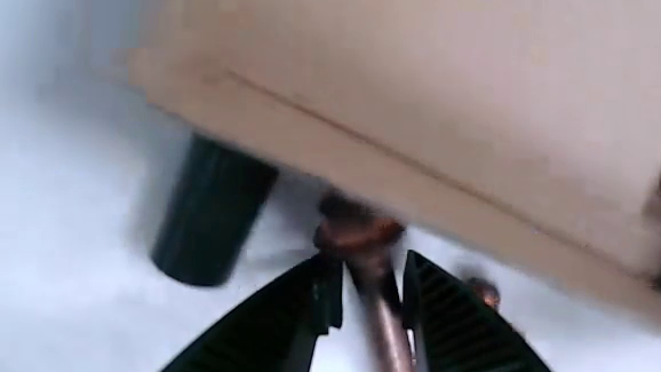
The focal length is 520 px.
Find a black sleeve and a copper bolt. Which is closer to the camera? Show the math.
Black sleeve: at (212, 212), depth ≈ 9.7 cm
Copper bolt: at (388, 345), depth ≈ 12.2 cm
Compare the depths: 9.7 < 12.2
Closer: black sleeve
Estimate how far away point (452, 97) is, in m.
0.11
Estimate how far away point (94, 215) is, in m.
0.11
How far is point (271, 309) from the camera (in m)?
0.11
